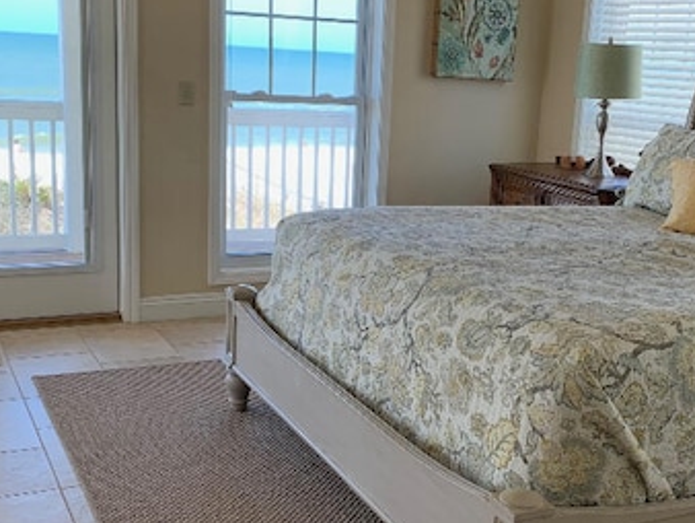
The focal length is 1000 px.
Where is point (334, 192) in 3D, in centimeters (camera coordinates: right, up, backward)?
(-7, 38, -555)

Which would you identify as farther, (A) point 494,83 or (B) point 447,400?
(A) point 494,83

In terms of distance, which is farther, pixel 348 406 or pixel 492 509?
pixel 348 406

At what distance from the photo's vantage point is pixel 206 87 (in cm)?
500

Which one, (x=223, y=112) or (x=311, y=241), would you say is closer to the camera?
(x=311, y=241)

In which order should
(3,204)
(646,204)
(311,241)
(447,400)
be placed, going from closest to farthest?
(447,400) < (311,241) < (646,204) < (3,204)

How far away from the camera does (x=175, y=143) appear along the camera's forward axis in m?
5.00

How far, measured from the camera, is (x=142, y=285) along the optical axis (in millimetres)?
5083

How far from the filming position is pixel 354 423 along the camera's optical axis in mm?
2783

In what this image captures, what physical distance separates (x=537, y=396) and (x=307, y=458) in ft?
5.10

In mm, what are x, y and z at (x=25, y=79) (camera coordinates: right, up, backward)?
(-1485, 842, -4793)

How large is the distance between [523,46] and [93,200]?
8.17 feet

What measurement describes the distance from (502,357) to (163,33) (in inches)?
125

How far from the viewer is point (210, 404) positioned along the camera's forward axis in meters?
3.96

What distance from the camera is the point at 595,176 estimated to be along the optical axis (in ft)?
15.6

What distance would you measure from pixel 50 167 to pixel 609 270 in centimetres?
306

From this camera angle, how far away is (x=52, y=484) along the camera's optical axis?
127 inches

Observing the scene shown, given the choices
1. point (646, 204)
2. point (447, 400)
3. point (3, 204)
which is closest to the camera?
point (447, 400)

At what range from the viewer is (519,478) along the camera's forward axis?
2.12 meters

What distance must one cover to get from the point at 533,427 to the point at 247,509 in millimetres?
1293

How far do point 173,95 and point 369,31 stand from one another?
111 cm

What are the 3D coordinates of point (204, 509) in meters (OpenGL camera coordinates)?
(-0.44, -0.76, -3.09)

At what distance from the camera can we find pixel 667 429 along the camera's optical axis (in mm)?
2168
